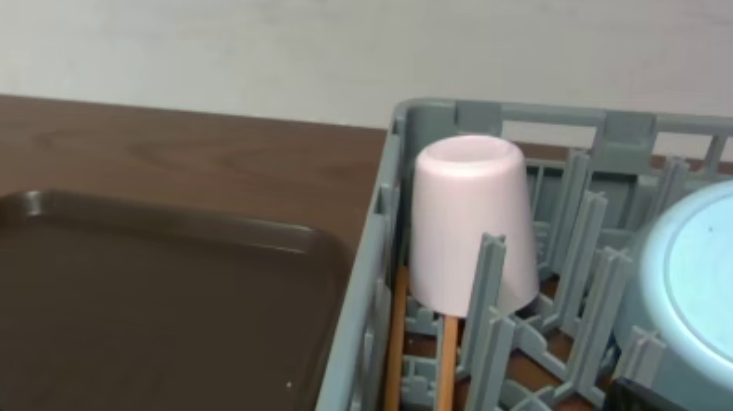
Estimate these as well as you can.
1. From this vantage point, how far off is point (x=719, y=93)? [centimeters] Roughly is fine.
The camera is 58 centimeters from point (x=719, y=93).
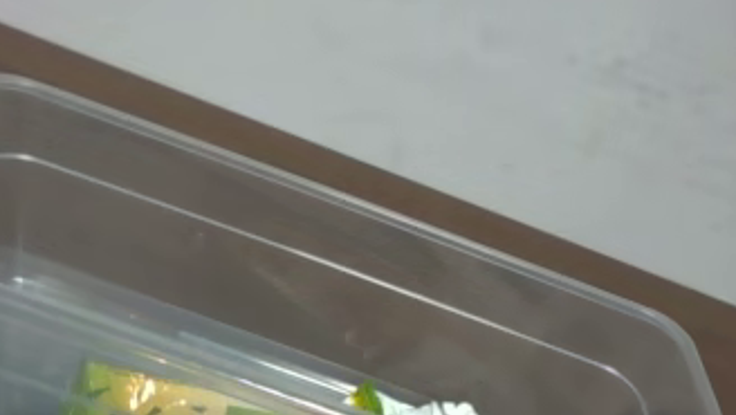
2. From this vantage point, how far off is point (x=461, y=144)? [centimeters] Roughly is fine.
The camera is 61 centimeters from point (x=461, y=144).
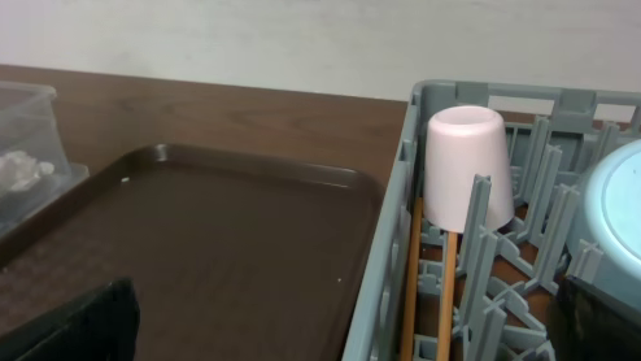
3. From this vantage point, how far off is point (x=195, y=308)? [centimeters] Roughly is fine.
The camera is 31 centimeters from point (x=195, y=308).
